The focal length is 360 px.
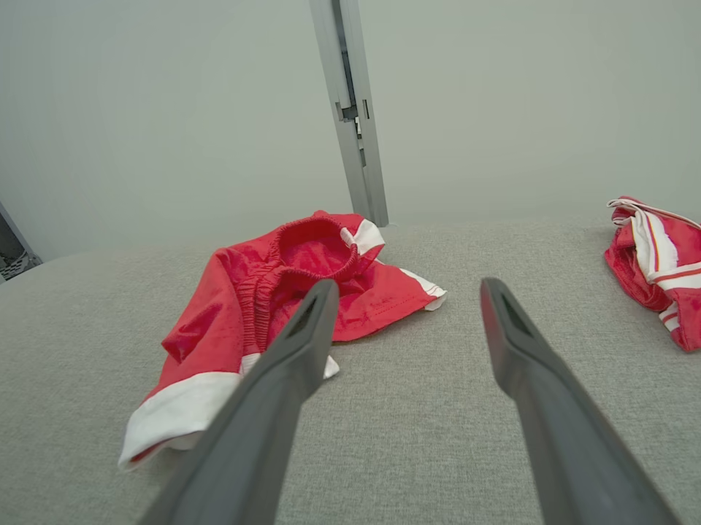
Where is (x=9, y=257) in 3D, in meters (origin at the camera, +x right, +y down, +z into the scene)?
(-1.379, -0.019, 1.569)

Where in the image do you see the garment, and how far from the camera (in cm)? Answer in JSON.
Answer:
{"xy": [279, 300], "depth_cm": 29.7}

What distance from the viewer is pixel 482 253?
0.371 metres

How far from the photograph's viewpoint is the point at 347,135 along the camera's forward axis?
2.376 feet

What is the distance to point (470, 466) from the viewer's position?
19.1 centimetres

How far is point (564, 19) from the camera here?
53.5cm

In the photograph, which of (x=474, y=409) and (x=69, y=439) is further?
(x=69, y=439)

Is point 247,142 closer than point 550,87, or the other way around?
point 550,87

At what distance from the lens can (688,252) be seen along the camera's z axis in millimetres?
259

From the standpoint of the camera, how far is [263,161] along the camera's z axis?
2.596 feet

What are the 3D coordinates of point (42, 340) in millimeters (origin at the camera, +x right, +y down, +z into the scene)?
(-307, 78, 387)

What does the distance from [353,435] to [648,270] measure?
25.6 centimetres

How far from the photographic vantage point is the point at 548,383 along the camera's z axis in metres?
0.068

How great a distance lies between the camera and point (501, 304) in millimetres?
90

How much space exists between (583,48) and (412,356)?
620mm

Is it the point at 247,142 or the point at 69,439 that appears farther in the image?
the point at 247,142

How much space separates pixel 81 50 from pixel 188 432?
2.889ft

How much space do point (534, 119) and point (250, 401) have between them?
2.352 feet
